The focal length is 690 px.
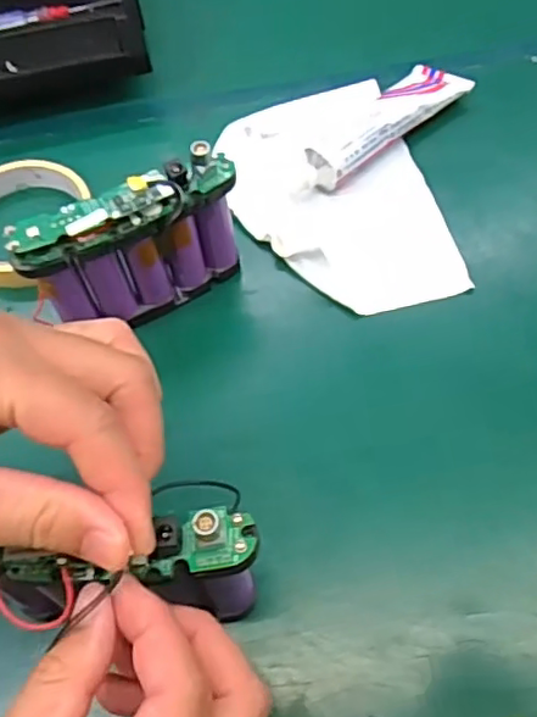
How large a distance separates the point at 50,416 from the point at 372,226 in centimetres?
26.6

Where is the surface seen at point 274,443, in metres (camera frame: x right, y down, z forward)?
(0.003, 0.044, 0.365)

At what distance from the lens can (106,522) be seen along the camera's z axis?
0.229 meters

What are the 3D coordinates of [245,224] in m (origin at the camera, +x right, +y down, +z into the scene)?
(-0.014, -0.084, 0.431)

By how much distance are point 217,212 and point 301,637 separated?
215mm

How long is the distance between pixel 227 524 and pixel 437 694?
0.421 feet

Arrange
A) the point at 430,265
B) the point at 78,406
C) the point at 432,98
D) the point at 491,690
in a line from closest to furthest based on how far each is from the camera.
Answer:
the point at 78,406, the point at 491,690, the point at 430,265, the point at 432,98

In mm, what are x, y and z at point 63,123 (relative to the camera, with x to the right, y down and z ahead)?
(-148, -170, 498)

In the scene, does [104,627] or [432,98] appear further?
[432,98]

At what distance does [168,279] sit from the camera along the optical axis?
1.291 ft

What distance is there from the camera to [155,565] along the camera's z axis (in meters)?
0.261

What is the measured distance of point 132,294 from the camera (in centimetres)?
39.3

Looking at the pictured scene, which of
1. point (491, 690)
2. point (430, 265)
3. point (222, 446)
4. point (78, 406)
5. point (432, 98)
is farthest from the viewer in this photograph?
point (432, 98)

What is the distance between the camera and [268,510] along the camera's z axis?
1.135 ft

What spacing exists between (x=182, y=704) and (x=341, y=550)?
133mm

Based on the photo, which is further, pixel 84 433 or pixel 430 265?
pixel 430 265

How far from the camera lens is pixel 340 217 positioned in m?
0.434

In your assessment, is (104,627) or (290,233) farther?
(290,233)

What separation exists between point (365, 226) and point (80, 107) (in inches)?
9.11

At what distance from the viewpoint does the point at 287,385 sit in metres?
0.385

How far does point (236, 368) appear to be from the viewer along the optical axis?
39.5 cm

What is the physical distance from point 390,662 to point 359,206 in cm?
26.3

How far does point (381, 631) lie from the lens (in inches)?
12.70
